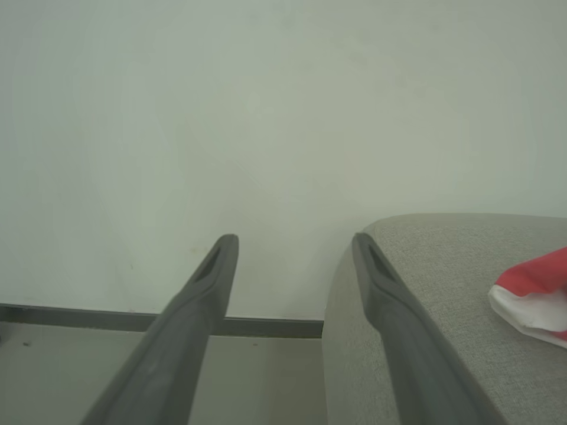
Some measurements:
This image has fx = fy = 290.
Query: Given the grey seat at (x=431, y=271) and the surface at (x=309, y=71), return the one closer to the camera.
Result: The grey seat at (x=431, y=271)
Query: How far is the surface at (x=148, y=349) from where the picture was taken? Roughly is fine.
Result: 7 cm
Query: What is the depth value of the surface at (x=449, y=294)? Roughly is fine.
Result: 23 cm
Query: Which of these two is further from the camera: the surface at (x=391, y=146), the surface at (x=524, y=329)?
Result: The surface at (x=391, y=146)
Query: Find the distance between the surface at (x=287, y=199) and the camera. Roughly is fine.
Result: 45 cm
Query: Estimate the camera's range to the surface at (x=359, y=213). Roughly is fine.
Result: 45 cm
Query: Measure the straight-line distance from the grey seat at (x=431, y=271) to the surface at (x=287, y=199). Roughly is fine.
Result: 25 cm
